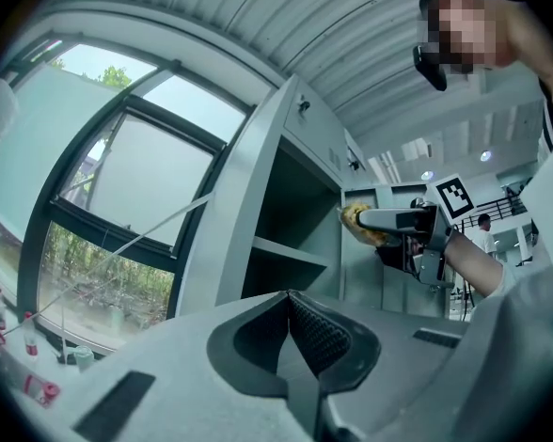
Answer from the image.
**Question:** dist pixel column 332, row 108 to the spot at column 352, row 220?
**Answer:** about 183.0 centimeters

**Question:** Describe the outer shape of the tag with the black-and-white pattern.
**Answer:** The tag is square.

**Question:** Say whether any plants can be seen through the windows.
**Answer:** Yes, there are plants.

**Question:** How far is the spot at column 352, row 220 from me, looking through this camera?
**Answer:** about 18.7 centimeters

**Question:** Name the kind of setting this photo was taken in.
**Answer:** An indoor room, like a lab or workshop

